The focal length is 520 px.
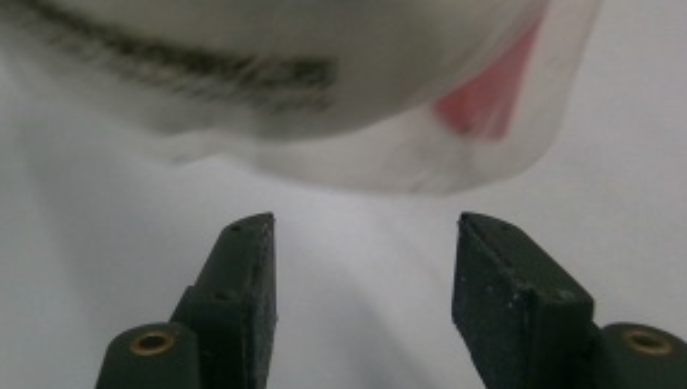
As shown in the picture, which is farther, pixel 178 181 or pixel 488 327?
pixel 178 181

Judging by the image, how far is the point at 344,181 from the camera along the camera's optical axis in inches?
7.41

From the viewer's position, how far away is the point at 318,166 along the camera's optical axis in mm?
194

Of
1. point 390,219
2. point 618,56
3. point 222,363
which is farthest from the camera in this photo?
point 618,56

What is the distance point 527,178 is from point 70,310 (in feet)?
0.532

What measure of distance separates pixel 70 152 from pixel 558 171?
195mm

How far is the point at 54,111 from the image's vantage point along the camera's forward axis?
9.56 inches

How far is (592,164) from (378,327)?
0.090 m

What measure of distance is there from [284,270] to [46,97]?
0.164m

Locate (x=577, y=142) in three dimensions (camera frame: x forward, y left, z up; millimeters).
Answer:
(182, -80, 17)

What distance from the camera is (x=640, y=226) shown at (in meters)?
0.159

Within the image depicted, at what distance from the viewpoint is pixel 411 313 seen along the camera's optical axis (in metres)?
0.154

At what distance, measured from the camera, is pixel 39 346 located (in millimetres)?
169

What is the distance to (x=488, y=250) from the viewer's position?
8.7 centimetres

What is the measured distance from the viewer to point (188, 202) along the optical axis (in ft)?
0.639

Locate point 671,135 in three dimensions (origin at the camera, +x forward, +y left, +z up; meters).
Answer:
(0.177, -0.109, 0.019)

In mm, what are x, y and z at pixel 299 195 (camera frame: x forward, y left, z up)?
(188, 16, -1)

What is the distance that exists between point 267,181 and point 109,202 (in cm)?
6.5

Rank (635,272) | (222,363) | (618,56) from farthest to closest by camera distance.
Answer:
(618,56), (635,272), (222,363)

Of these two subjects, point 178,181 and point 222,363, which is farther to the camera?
point 178,181

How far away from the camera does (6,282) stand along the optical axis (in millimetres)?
188

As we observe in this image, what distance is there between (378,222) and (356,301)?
0.097ft

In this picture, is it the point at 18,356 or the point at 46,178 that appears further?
the point at 46,178
